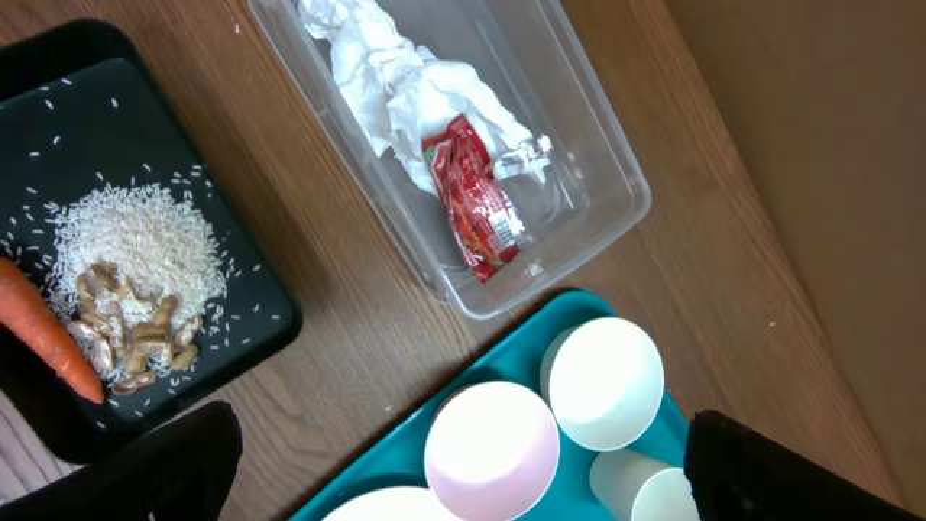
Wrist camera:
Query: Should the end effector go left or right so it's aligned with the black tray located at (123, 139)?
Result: left
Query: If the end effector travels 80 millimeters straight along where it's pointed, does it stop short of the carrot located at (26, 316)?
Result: yes
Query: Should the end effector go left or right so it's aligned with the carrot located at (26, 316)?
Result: left
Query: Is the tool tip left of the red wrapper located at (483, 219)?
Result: yes
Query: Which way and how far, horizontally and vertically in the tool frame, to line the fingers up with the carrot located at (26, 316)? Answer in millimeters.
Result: left: 305 millimeters and down: 105 millimeters
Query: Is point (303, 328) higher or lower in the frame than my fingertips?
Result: higher
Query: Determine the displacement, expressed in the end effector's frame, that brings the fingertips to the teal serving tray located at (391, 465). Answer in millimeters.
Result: left: 64 millimeters, down: 271 millimeters and forward: 222 millimeters
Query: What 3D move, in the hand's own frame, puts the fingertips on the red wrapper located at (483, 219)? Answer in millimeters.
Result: right: 17 millimeters, down: 75 millimeters and forward: 314 millimeters
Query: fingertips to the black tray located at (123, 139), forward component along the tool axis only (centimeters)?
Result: around 29.2 centimeters
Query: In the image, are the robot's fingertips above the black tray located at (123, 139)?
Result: no
